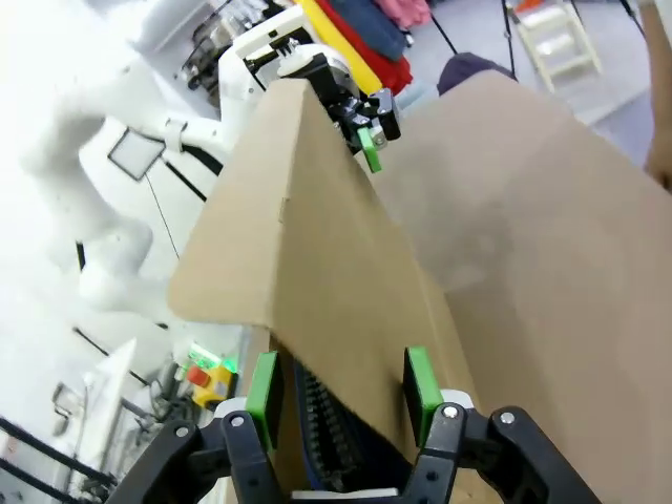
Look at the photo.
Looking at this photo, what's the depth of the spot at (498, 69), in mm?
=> 957 millimeters
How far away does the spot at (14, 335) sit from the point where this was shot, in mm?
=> 1106 millimeters
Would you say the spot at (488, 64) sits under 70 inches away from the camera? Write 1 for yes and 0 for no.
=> 1
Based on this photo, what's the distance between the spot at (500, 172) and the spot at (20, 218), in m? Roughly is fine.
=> 1.91 meters
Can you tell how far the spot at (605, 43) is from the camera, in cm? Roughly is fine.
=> 178 centimeters
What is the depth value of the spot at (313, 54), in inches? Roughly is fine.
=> 14 inches
